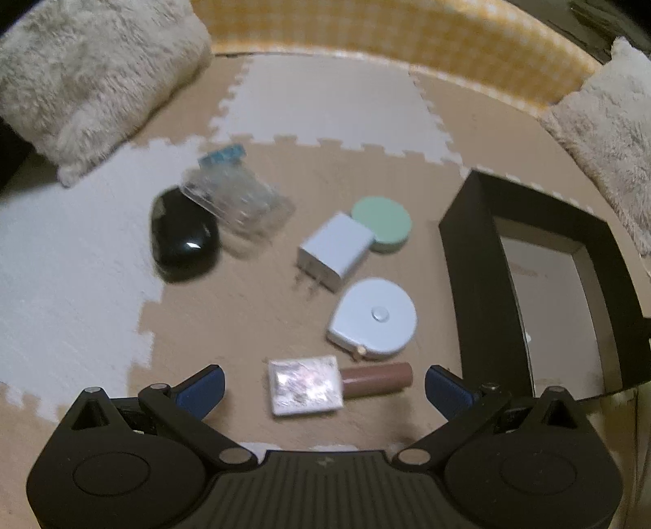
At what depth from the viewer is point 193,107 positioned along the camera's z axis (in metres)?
0.305

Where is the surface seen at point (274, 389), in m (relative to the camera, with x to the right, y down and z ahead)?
(-0.028, 0.051, 0.161)

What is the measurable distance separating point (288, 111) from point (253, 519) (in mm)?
379

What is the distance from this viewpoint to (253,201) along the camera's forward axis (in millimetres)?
230

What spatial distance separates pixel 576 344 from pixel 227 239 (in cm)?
33.7

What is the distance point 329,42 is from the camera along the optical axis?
15.61 inches

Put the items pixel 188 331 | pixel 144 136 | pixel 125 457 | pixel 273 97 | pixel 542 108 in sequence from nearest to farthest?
pixel 125 457 < pixel 188 331 < pixel 144 136 < pixel 273 97 < pixel 542 108

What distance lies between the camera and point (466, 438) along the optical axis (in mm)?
65

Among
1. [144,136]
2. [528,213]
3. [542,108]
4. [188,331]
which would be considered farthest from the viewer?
[542,108]

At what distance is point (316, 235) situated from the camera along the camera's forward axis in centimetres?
20.6

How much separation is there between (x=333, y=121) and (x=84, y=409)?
0.354 m

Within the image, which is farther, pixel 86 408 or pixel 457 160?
pixel 457 160

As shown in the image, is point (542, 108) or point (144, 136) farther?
point (542, 108)

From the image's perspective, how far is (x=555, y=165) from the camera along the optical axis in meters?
0.375

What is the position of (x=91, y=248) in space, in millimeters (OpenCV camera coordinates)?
(-203, -43, 204)

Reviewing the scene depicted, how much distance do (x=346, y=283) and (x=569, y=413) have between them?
0.561ft

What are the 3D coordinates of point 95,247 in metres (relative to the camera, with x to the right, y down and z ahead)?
(-0.199, -0.043, 0.205)

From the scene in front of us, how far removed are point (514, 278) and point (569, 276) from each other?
3.82 inches

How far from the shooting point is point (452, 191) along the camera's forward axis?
0.929 ft

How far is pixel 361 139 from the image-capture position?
0.989 ft

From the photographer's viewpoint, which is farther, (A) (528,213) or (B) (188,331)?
(A) (528,213)

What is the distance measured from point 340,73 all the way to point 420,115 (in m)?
0.152

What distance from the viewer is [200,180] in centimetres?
20.5
